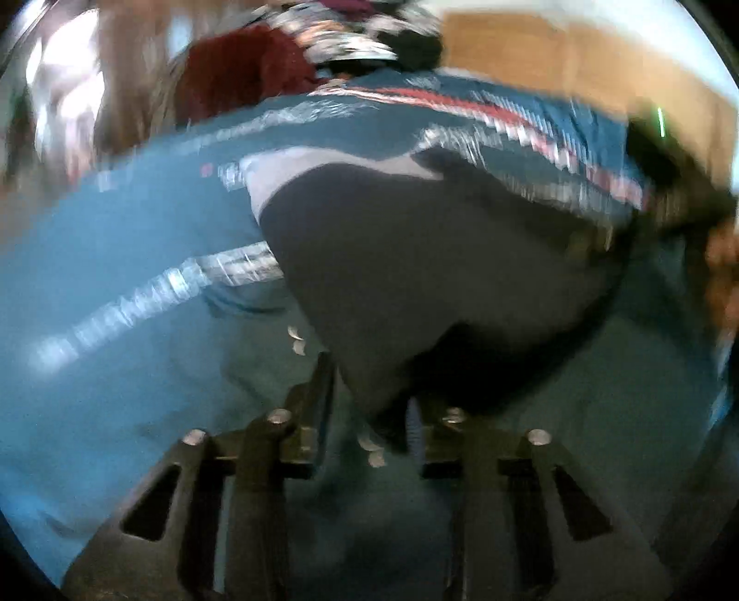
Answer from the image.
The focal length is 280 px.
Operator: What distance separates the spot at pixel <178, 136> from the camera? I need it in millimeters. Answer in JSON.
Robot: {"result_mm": 664}
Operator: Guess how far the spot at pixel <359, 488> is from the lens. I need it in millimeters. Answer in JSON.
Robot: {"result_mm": 123}
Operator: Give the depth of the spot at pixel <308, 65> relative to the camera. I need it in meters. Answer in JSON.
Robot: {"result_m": 0.987}
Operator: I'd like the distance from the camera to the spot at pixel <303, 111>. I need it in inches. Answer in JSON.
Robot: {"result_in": 25.8}
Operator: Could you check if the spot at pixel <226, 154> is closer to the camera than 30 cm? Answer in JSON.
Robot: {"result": false}
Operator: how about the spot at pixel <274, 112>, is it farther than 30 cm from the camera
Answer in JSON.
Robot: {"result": true}
